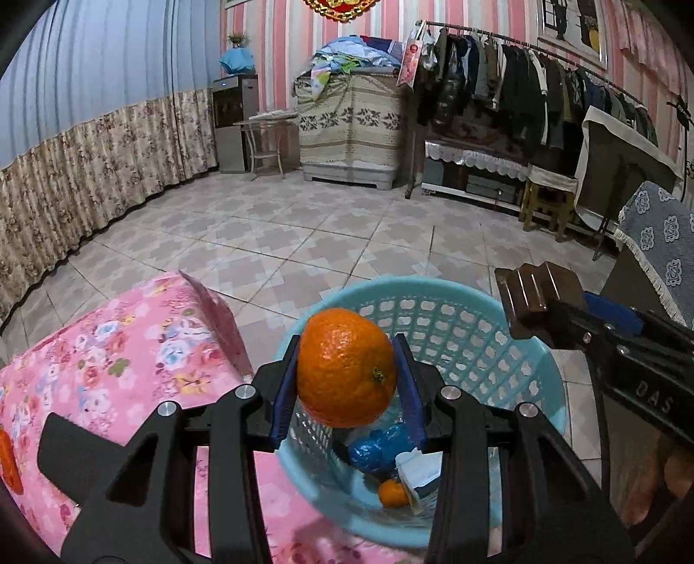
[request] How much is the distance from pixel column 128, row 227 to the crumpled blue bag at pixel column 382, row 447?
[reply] About 220.0cm.
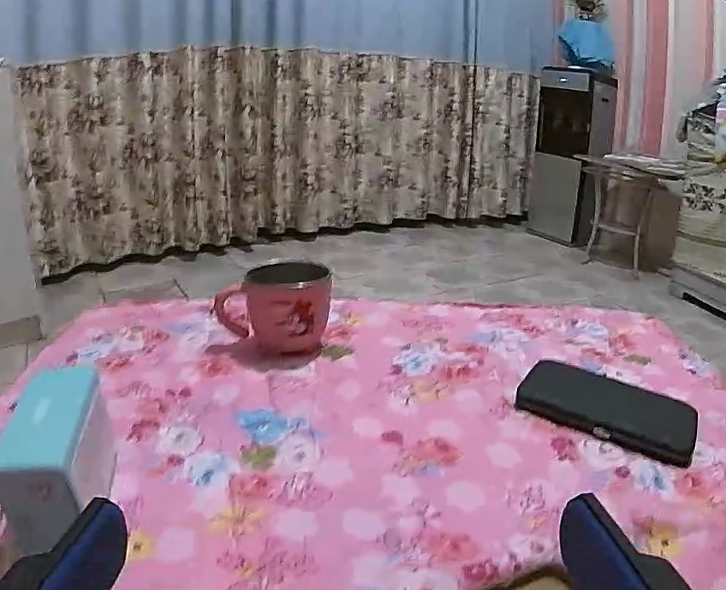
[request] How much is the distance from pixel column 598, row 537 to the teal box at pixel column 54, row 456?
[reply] About 23.3cm.
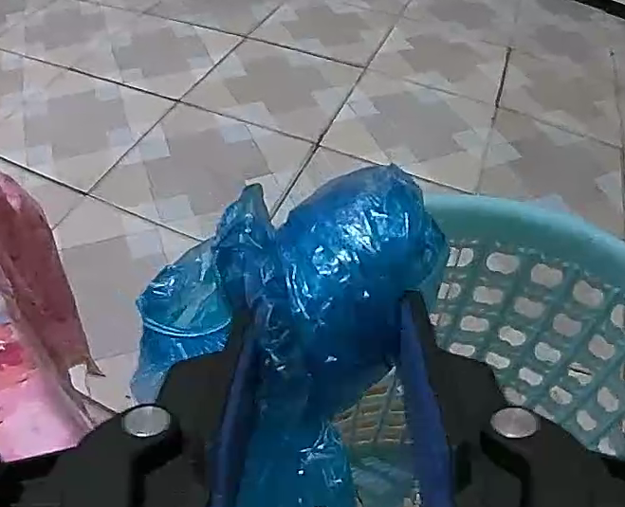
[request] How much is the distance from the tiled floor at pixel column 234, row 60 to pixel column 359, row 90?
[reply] About 28.6cm.
